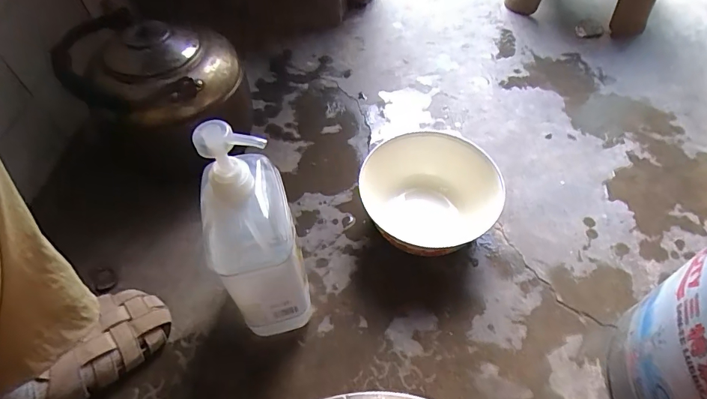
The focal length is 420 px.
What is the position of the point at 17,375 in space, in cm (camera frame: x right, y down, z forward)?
(-26.0, 13.6, 32.8)

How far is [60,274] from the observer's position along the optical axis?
1.055 ft

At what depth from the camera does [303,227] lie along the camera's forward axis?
0.60 metres

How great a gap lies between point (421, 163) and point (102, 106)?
0.42 metres

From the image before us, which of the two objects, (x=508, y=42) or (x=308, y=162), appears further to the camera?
(x=508, y=42)

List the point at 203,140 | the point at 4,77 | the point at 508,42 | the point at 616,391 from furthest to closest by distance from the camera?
the point at 508,42 → the point at 4,77 → the point at 616,391 → the point at 203,140

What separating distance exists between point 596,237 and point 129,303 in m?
0.61

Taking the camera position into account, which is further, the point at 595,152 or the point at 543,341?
the point at 595,152

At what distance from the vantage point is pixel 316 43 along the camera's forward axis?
2.759ft

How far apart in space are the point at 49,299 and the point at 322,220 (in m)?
0.34

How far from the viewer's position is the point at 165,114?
0.53 meters

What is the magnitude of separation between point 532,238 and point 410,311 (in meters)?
0.20

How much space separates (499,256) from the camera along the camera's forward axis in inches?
22.39

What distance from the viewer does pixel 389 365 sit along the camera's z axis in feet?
1.63

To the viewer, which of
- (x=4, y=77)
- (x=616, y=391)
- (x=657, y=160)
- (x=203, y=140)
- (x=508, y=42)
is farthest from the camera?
(x=508, y=42)

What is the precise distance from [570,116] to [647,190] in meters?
0.17

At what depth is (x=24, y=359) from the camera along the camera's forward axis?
32.6 centimetres

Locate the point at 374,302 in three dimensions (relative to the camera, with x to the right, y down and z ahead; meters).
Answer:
(0.027, 0.130, 0.536)

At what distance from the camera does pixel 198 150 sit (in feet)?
1.02

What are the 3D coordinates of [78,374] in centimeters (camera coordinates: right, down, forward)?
(-28.6, 18.2, 44.1)

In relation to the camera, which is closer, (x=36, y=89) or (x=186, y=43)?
(x=186, y=43)

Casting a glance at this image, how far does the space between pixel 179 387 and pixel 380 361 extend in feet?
0.76

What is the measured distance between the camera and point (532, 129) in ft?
2.31
